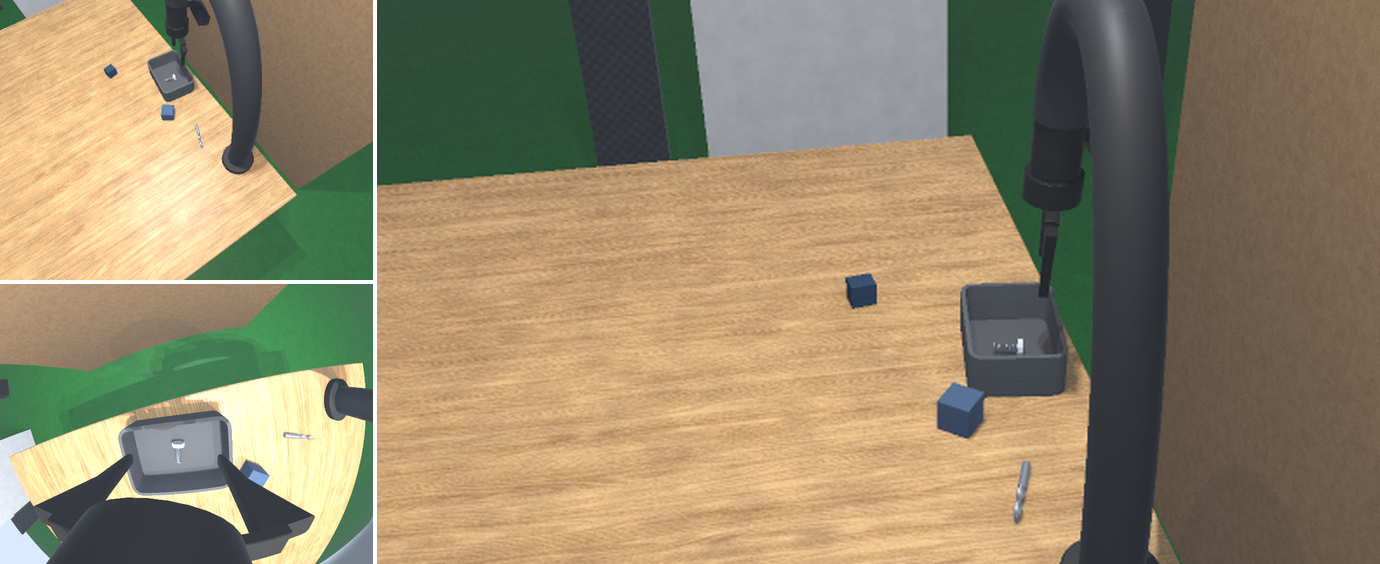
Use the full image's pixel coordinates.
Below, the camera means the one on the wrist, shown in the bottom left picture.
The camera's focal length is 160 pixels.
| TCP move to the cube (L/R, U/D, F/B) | right by 12 cm, then down by 6 cm, then forward by 8 cm |
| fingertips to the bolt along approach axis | 9 cm |
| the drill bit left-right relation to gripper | right |
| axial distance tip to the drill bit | 10 cm |
